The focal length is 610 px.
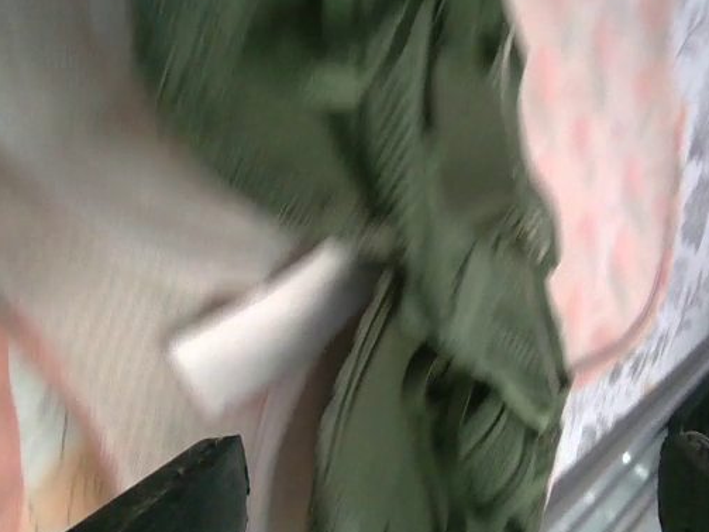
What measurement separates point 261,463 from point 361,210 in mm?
75

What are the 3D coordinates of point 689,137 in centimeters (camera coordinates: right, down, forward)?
(23.9, -9.2, 40.3)

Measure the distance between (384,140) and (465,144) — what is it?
3.6 cm

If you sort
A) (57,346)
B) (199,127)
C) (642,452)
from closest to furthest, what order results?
(199,127)
(57,346)
(642,452)

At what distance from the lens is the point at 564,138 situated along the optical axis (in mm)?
290

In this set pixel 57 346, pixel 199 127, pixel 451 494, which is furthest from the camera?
pixel 451 494

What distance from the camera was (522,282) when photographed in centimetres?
21.3

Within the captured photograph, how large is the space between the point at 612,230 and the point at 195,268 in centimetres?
25.3

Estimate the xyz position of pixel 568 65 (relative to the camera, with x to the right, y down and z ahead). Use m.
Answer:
(0.105, -0.098, 0.284)

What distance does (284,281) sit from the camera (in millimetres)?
169

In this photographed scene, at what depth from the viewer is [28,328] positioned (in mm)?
147

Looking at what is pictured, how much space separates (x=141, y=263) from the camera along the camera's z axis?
16.3 cm

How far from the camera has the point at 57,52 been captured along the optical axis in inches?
5.69

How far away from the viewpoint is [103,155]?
0.154m

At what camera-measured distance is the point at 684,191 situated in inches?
16.01

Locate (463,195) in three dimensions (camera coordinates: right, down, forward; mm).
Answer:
(33, -21, 179)

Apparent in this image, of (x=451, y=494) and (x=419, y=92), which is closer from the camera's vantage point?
(x=419, y=92)

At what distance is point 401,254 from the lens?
0.166 meters

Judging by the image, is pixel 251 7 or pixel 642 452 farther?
pixel 642 452

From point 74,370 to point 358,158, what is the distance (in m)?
0.083

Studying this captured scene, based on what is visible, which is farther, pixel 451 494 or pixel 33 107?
pixel 451 494

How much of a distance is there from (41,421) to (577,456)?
0.287 meters
